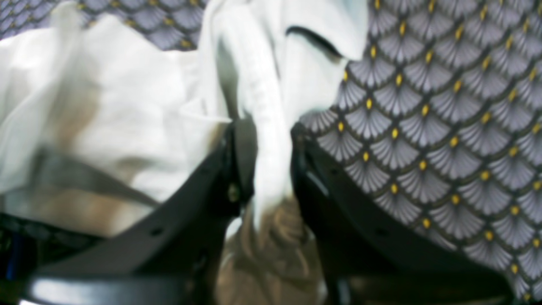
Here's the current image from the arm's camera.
- How far does the surface at (292, 69) lie from the point of view of this shot, in mm? Number only.
= 117
- How far does the surface at (451, 68) lie from the point of view of this shot, in mm? Number only.
= 167
- How far does the surface at (535, 181) lie from the point of view of this shot, in mm? Number only.
= 152
